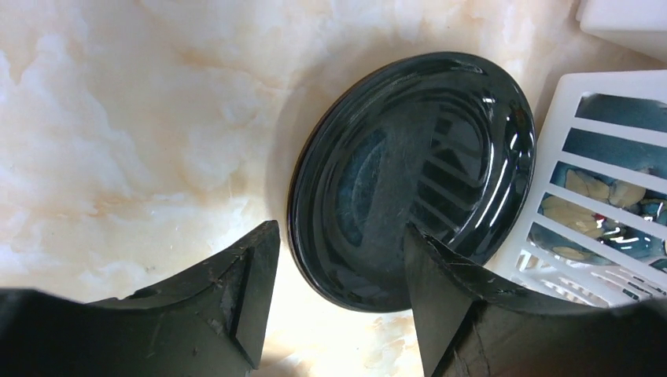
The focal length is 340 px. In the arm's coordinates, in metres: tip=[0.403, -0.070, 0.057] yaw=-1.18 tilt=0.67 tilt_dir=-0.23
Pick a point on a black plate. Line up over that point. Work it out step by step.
Black plate: at (418, 153)
Going straight down, the gripper lands at: (321, 214)
Error right in the picture ≈ 0.058 m
Error up in the picture ≈ 0.024 m
Picture right, in the arm's axes = (cos(yaw), sin(yaw)) = (cos(-1.18), sin(-1.18)) = (0.381, -0.925)
Picture up, in the arm's axes = (-sin(yaw), cos(yaw)) = (0.925, 0.381)
Move = error right × picture right + error up × picture up = 0.058 × (0.381, -0.925) + 0.024 × (0.925, 0.381) = (0.044, -0.045) m
Target = tip + move = (0.403, -0.070) + (0.044, -0.045) = (0.447, -0.115) m
Distance to move = √(0.044² + (-0.045)²) = 0.063 m
Lined up already (within 0.02 m)? 0.063 ≥ 0.02, so no
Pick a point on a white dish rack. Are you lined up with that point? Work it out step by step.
White dish rack: at (598, 286)
Going straight down, the gripper lands at: (321, 214)
Error right in the picture ≈ 0.148 m
Error up in the picture ≈ -0.049 m
Picture right, in the arm's axes = (cos(yaw), sin(yaw)) = (cos(-1.18), sin(-1.18)) = (0.381, -0.925)
Picture up, in the arm's axes = (-sin(yaw), cos(yaw)) = (0.925, 0.381)
Move = error right × picture right + error up × picture up = 0.148 × (0.381, -0.925) + (-0.049) × (0.925, 0.381) = (0.011, -0.156) m
Target = tip + move = (0.403, -0.070) + (0.011, -0.156) = (0.414, -0.226) m
Distance to move = √(0.011² + (-0.156)²) = 0.156 m
Lined up (within 0.02 m)? 0.156 ≥ 0.02, so no
